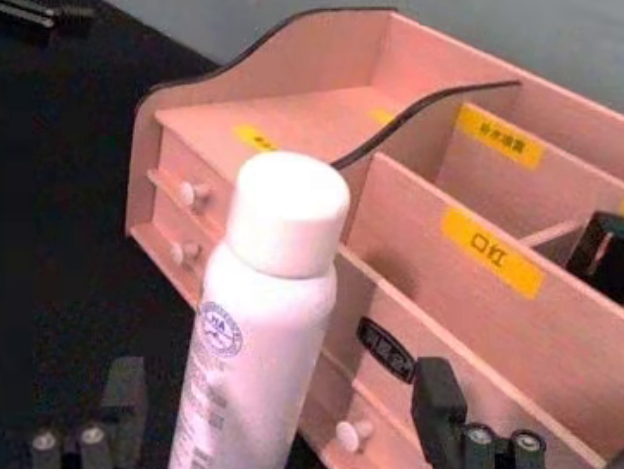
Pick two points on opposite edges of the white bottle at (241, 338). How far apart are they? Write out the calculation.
True span ≈ 4.2 cm
Edge pixels: (193, 328), (318, 354)
Span in the image = √((318 - 193)² + (354 - 328)²) = 128 px
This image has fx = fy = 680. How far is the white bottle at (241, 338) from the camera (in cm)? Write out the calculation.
Depth = focal length · true span / span in the image = 680 · 4.2 / 128 = 22.3 cm
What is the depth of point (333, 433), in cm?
29.7
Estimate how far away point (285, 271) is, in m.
0.20
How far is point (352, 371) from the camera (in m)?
0.28
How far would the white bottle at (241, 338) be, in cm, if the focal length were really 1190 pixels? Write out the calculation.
Depth = focal length · true span / span in the image = 1190 · 4.2 / 128 = 39.0 cm
